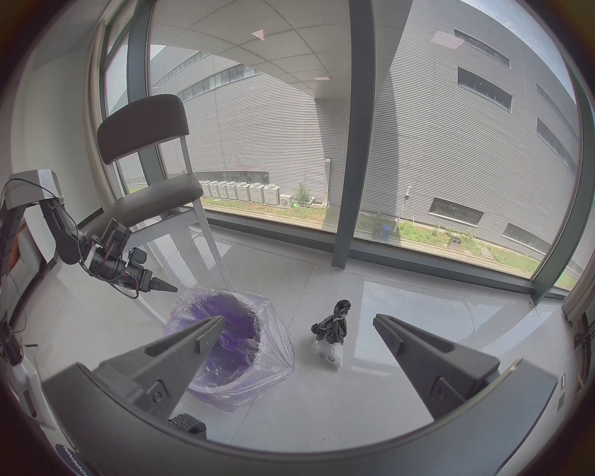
more distant of pixel (363,156) / pixel (188,266)	Pixel (188,266)
more distant of pixel (294,147) / pixel (215,332)	Pixel (294,147)
more distant of pixel (283,374) / pixel (306,233)	Pixel (306,233)
range pixel (306,233) to pixel (363,156)	46.5 centimetres
d(pixel (215,332), pixel (171,164))	139.1 centimetres
camera range to pixel (171,164)	95.2 centimetres
